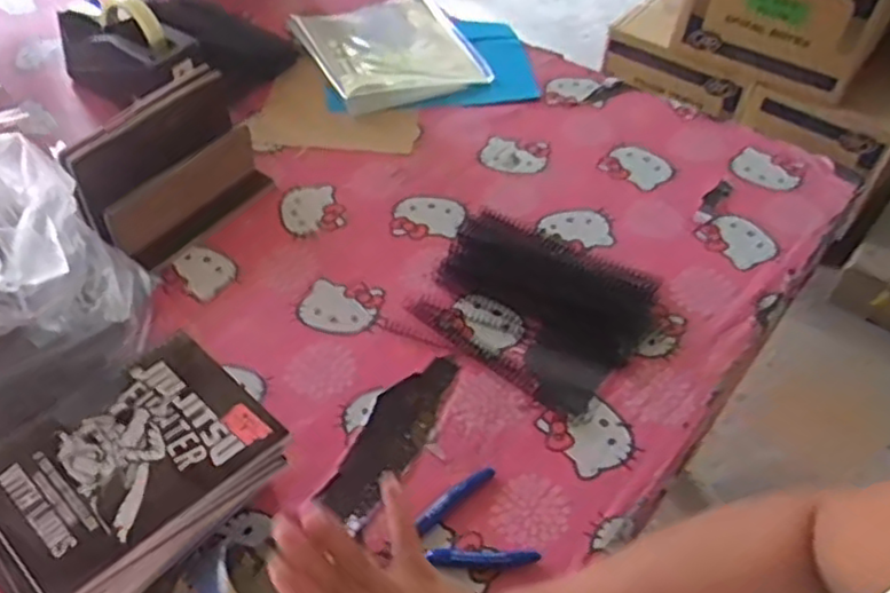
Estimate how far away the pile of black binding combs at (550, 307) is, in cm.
76.6
